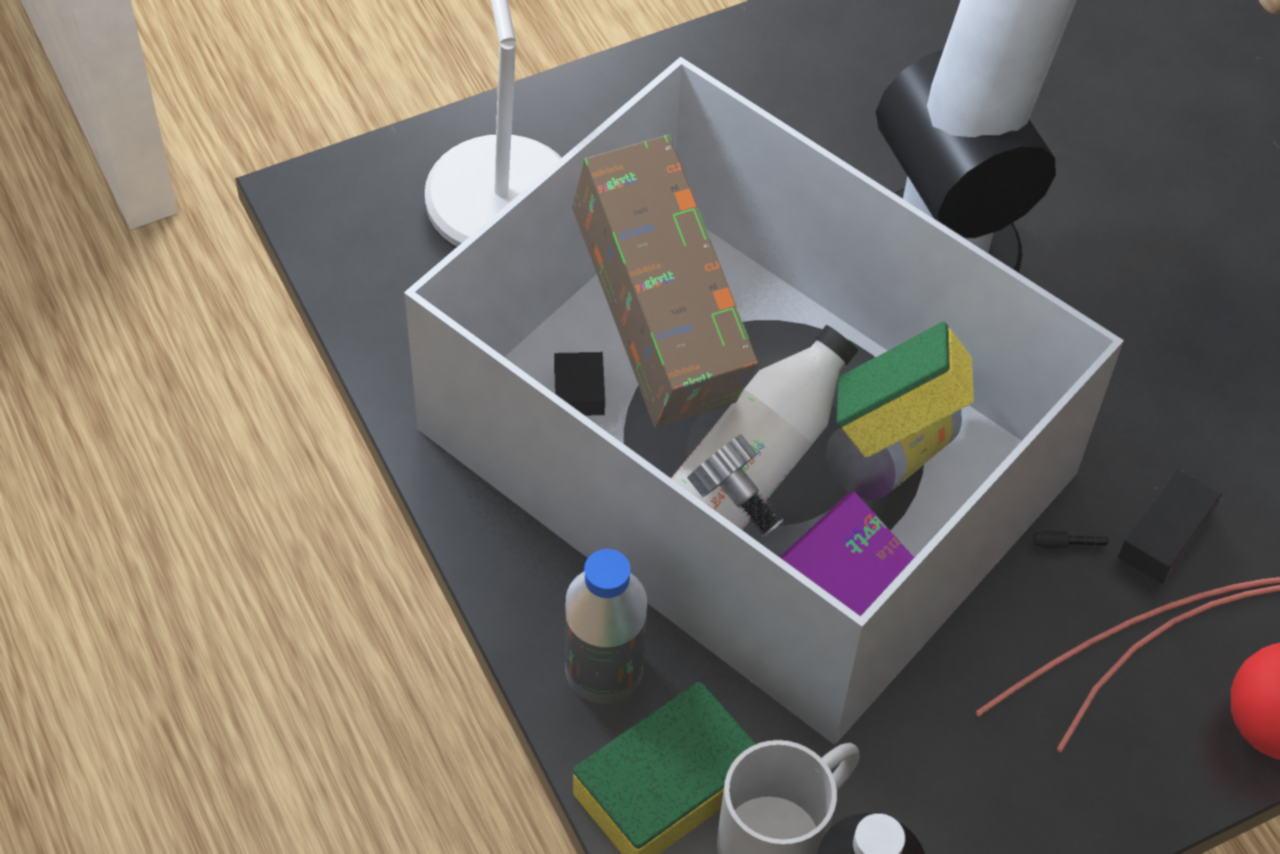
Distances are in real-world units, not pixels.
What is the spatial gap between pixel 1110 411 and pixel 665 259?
417 millimetres

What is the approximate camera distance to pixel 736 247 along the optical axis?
1778 mm

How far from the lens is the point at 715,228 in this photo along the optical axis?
1.781m

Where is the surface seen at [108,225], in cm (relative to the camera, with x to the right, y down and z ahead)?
(-67.0, -25.4, 278.5)

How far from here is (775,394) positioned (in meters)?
1.545

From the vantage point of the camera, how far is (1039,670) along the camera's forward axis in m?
1.571

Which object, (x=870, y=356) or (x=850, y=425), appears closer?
(x=850, y=425)

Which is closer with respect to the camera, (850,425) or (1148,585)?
(850,425)

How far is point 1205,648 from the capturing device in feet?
5.216

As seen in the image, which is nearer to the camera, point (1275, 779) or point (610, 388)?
point (1275, 779)

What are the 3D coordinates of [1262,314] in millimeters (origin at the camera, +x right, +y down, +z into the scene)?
(496, -90, 1761)

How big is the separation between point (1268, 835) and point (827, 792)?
3.573 feet

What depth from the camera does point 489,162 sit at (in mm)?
1804

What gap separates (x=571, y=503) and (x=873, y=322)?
302 mm

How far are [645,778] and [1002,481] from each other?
0.311m

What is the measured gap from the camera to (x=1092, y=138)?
1.861 m

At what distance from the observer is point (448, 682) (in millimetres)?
2438
